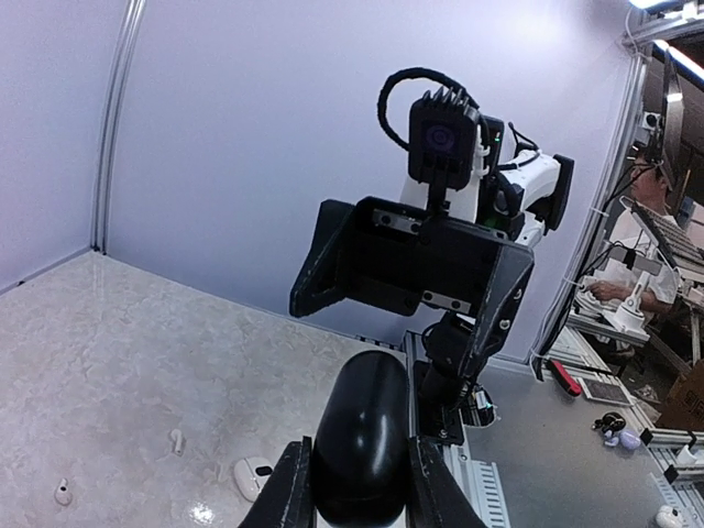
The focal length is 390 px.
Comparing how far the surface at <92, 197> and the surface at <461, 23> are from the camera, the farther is the surface at <92, 197>.
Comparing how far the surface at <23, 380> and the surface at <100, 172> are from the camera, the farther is the surface at <100, 172>.
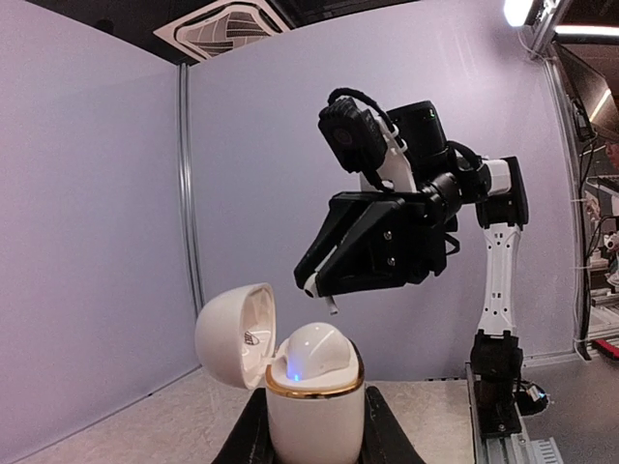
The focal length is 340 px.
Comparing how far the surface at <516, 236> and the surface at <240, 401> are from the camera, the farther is the surface at <240, 401>.
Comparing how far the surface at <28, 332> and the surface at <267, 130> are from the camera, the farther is the surface at <267, 130>.
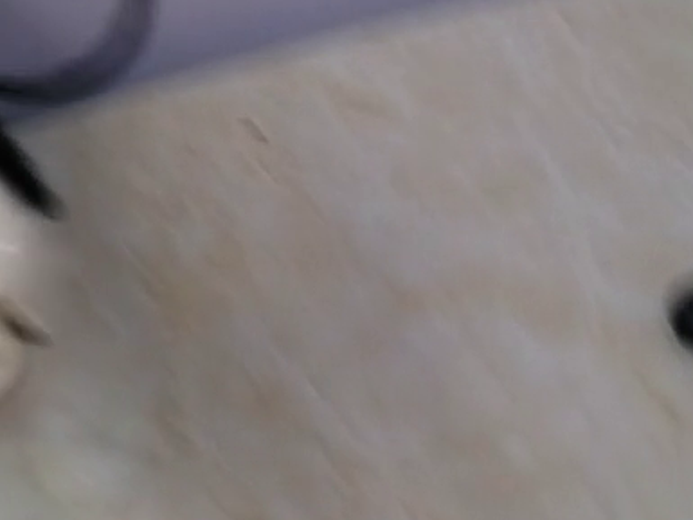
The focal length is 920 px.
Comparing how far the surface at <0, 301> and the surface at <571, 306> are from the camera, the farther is the surface at <571, 306>.
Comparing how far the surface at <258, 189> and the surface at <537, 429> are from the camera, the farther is the surface at <258, 189>.
